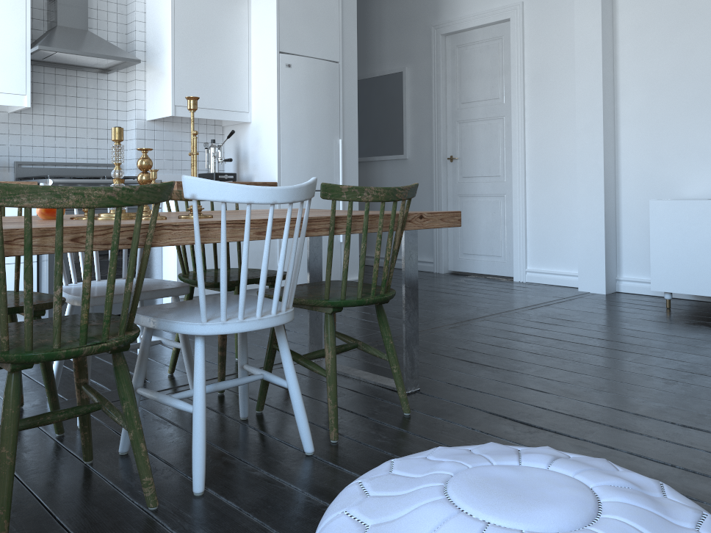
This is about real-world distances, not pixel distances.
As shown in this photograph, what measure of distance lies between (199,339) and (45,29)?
336cm

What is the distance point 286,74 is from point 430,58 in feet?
7.49

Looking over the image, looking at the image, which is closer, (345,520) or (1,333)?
(345,520)

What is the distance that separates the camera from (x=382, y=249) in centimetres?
702

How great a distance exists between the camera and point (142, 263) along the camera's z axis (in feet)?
5.41

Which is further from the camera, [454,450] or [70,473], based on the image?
[70,473]

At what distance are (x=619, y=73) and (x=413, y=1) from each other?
7.85 feet

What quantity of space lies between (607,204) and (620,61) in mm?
1134

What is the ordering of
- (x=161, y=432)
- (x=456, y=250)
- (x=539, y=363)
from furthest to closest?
(x=456, y=250) > (x=539, y=363) > (x=161, y=432)

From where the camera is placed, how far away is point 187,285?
2.52 metres

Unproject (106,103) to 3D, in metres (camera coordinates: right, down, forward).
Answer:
(-1.78, -1.15, 4.50)

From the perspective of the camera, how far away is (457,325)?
154 inches

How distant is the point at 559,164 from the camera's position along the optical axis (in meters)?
5.40

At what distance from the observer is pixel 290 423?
7.60 ft

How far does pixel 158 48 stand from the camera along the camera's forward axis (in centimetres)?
437

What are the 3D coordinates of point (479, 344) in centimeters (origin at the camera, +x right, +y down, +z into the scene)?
(64, 40, 344)

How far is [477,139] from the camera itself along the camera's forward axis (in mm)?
6045

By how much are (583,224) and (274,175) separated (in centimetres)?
245

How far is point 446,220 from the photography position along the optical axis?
8.18ft

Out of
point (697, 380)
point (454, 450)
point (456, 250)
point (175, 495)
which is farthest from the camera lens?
point (456, 250)

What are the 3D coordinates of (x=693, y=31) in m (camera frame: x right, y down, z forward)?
(2.45, -1.69, 4.52)

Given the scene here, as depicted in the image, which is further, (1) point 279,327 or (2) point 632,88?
(2) point 632,88

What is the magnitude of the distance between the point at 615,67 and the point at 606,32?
0.29 metres
